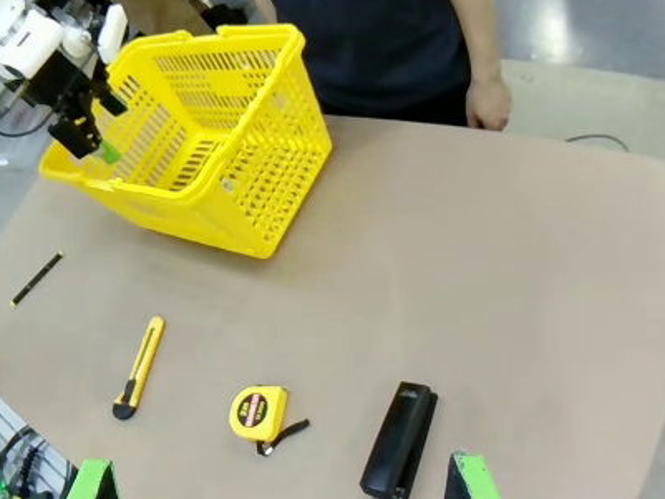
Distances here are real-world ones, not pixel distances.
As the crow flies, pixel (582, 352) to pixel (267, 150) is 40.1 centimeters.
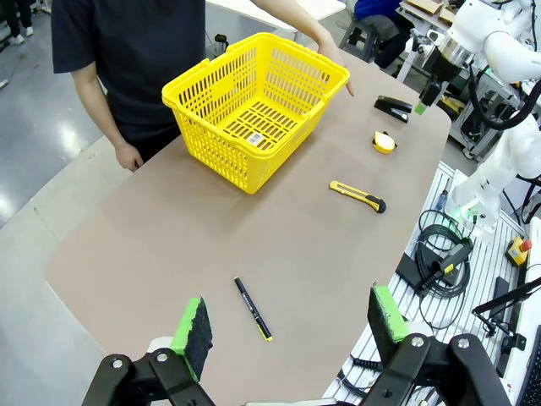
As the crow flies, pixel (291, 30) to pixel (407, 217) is 88.6 centimeters.
